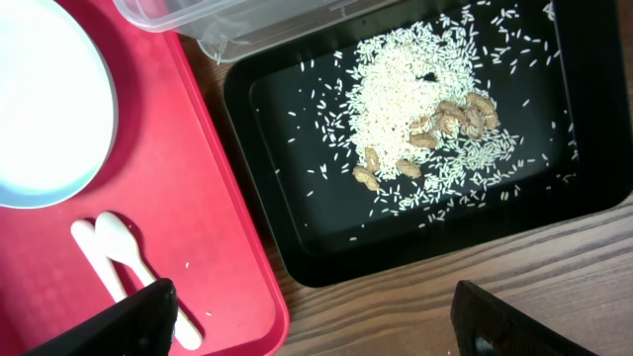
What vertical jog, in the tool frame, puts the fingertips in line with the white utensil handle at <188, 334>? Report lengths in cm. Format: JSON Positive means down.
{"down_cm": 19.8}
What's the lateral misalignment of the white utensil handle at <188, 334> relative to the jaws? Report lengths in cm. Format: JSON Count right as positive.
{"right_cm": -12.3}
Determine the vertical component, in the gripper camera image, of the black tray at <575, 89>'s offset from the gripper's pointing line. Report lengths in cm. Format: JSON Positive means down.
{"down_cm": -3.0}
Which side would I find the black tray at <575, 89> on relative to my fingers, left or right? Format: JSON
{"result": "right"}
